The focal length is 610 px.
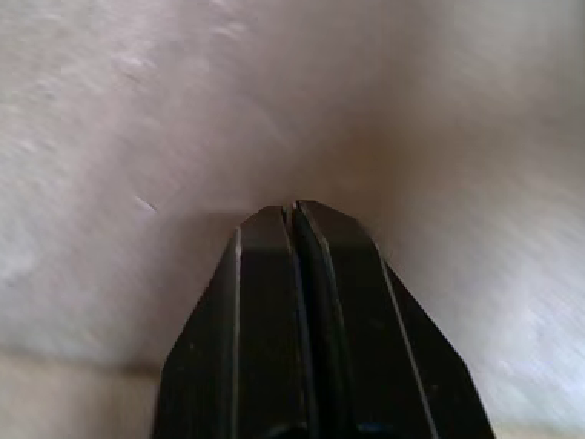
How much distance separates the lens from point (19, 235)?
90 millimetres

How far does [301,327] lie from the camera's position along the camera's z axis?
6.8cm

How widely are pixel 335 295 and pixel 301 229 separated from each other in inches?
0.60

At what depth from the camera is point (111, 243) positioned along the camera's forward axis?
0.093 metres

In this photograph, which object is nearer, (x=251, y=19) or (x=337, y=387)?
(x=337, y=387)

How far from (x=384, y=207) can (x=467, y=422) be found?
47mm

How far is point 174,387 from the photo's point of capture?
0.062 m

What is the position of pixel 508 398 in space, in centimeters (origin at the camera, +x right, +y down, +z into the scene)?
(3.2, 2.7, 9.6)

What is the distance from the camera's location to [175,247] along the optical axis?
95 millimetres

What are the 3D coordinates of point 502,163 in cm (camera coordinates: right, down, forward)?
(3.6, -1.0, 10.7)

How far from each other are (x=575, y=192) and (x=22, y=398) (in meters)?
0.094

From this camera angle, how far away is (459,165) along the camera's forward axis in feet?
0.347

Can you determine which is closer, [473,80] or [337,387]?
[337,387]

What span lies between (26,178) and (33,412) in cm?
3.5

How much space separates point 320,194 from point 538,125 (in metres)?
0.042

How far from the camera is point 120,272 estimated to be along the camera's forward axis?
0.300 ft

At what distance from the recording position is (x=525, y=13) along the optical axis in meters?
0.116

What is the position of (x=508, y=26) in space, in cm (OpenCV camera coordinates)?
(4.1, -3.7, 11.5)

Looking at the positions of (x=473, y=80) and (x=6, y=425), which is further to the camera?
(x=473, y=80)

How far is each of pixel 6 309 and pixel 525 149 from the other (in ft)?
0.291

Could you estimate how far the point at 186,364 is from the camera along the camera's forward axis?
6.4 cm
